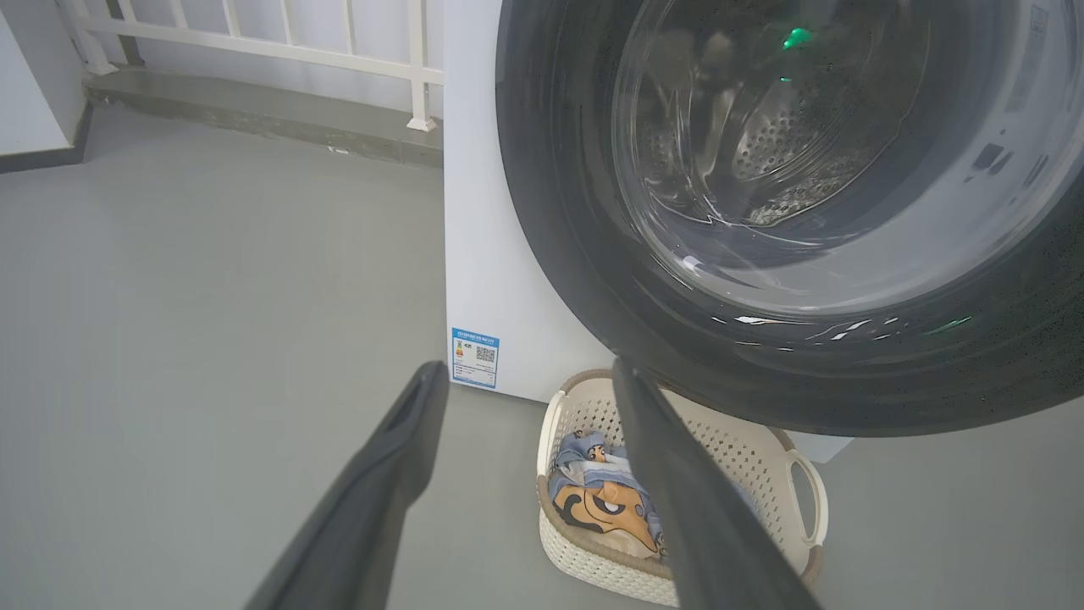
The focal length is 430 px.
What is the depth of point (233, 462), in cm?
51.9
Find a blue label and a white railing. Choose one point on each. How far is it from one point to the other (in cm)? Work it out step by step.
Blue label: pixel (474, 357), depth ≈ 59.0 cm
White railing: pixel (254, 41), depth ≈ 116.7 cm
Gap in the image plane ≈ 107.2 cm
Depth gap = 116.7 − 59.0 = 57.7 cm
Straight-line distance = √(gap in the image plane² + depth gap²) = √(107.2² + 57.7²) = 121.7 cm
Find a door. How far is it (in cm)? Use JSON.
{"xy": [576, 253], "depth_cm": 42.8}
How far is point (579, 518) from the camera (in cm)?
45.6
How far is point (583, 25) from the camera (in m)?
0.314
